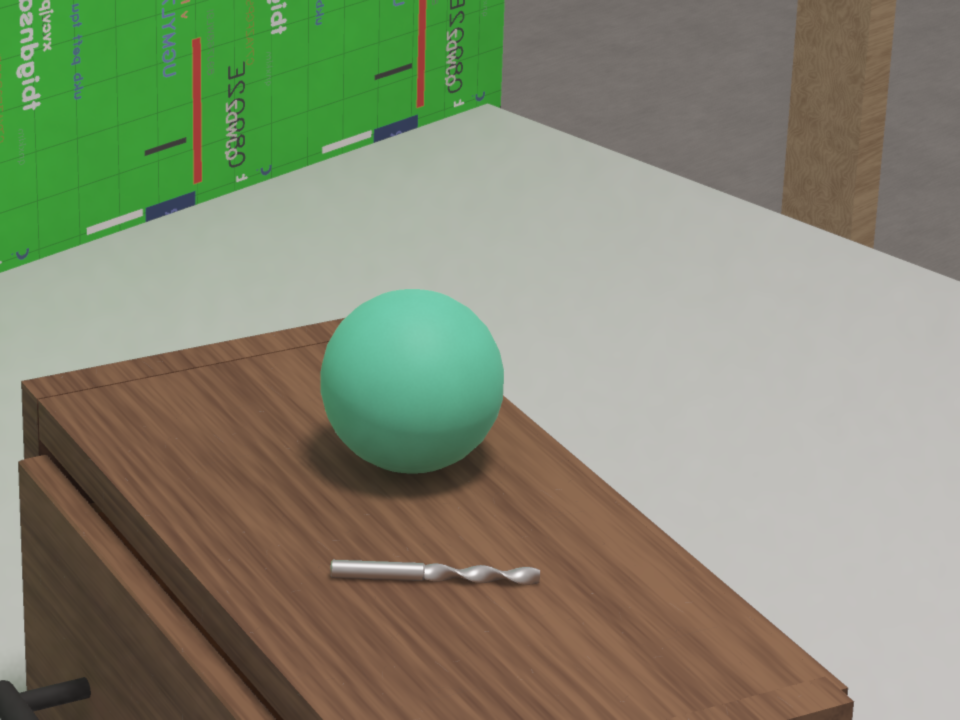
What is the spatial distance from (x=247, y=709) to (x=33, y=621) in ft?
0.650

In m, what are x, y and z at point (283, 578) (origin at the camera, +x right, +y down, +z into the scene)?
(-0.067, 0.075, 1.078)

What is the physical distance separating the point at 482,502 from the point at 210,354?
6.16 inches

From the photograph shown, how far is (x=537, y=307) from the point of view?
5.505 feet

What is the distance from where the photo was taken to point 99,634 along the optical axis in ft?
3.747

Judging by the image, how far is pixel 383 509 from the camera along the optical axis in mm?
1124

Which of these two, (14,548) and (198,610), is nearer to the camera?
(198,610)

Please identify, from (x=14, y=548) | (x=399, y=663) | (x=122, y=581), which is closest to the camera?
(x=399, y=663)

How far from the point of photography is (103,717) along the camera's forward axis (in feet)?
3.791

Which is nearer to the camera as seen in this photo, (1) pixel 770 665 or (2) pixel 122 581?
(1) pixel 770 665

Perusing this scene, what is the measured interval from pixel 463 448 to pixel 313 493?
0.185ft

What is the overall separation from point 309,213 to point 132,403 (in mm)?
598

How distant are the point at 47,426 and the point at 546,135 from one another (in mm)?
757

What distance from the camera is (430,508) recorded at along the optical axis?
112.6 cm

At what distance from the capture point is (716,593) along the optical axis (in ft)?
3.535

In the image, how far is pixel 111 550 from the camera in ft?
3.706

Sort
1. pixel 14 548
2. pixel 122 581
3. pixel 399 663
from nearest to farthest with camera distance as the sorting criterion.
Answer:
pixel 399 663 → pixel 122 581 → pixel 14 548

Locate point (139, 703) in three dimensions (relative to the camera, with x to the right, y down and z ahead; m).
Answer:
(-0.121, 0.122, 1.117)

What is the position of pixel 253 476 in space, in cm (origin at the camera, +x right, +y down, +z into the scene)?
(-8.2, 4.2, 114.4)

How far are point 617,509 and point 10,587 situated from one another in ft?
1.222

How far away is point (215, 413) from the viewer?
1.188m

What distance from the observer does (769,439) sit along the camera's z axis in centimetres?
154.7
